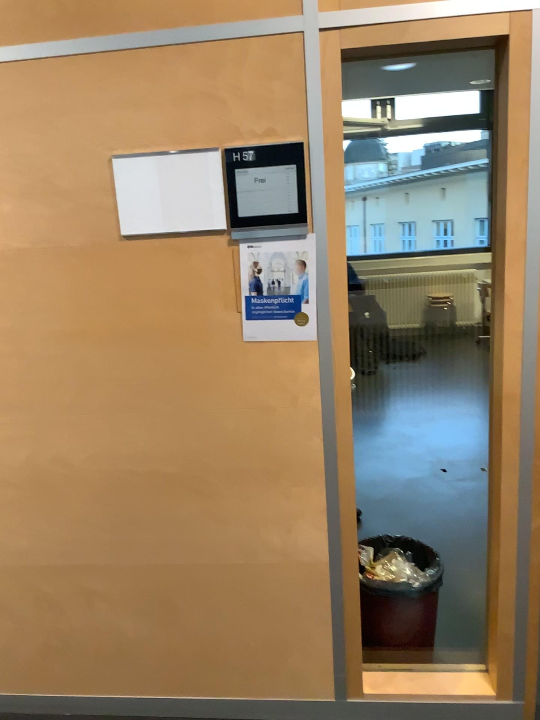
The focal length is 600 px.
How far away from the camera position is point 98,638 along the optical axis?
1973 mm

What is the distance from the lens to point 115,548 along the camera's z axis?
189cm

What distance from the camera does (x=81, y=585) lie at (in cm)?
193

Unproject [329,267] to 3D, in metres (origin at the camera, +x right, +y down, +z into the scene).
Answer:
(0.16, -0.23, 1.64)

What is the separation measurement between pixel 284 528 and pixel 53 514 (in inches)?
28.6

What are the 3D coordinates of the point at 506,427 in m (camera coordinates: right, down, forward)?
(0.67, 0.21, 1.68)

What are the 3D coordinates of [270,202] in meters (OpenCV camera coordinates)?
(0.00, -0.40, 1.60)

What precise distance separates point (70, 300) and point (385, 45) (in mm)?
1093

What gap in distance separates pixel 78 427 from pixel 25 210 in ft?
2.12

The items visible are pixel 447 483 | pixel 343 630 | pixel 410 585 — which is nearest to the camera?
pixel 343 630

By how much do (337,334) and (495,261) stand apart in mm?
467

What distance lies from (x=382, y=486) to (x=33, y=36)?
2885mm

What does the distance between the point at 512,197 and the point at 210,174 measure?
30.9 inches

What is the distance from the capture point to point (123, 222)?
1.66 m

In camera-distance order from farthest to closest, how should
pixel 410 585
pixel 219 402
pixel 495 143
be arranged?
1. pixel 410 585
2. pixel 219 402
3. pixel 495 143

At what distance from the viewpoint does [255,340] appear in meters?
1.70

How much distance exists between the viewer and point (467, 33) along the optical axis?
4.90 ft

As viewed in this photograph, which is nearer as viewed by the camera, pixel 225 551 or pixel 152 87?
pixel 152 87

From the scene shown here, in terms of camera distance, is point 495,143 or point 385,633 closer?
point 495,143

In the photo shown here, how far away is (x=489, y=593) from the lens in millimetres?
1832

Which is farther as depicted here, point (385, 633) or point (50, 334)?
point (385, 633)

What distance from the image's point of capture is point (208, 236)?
165cm

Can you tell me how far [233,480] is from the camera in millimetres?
1809
